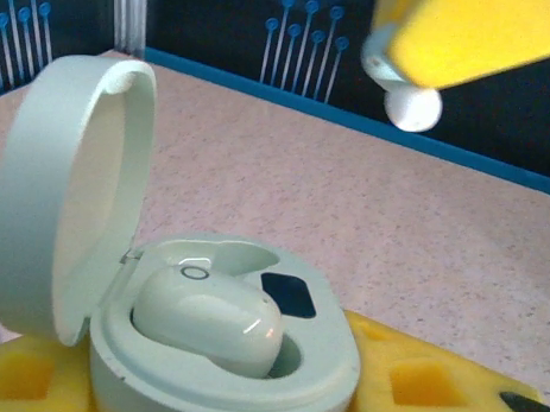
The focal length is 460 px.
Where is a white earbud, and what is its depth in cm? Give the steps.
Pixel: (198, 310)
Edges: (142, 287), (281, 344)
Span in pixels = √((281 − 142)² + (344 − 287)²) = 150 px
Physical span ≈ 2.0 cm
Distance = focal length × physical span / span in pixels = 460 × 2.0 / 150 = 6.1 cm
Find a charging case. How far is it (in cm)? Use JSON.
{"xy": [77, 277], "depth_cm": 6.9}
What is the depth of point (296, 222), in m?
0.457
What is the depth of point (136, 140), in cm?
9.2
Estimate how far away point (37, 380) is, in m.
0.068
